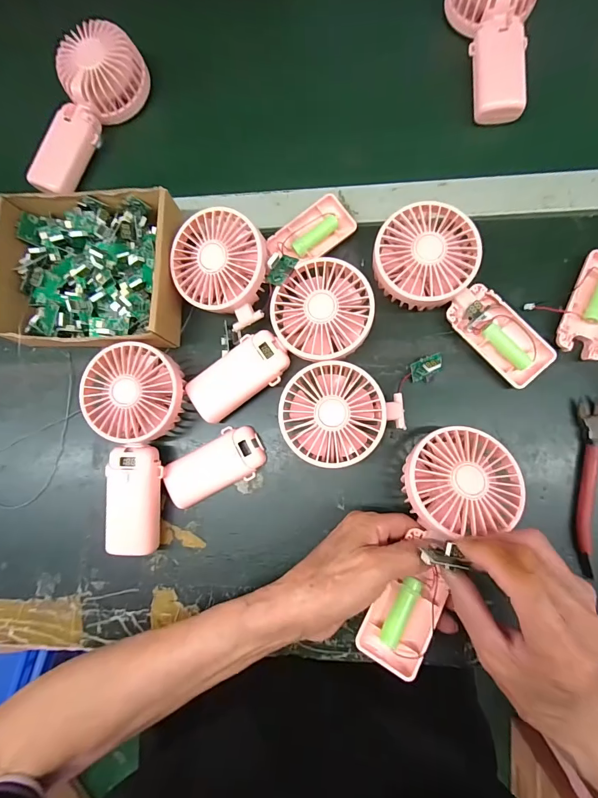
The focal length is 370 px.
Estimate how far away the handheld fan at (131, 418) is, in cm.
34.0
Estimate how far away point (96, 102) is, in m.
0.373
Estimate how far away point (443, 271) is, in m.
0.318
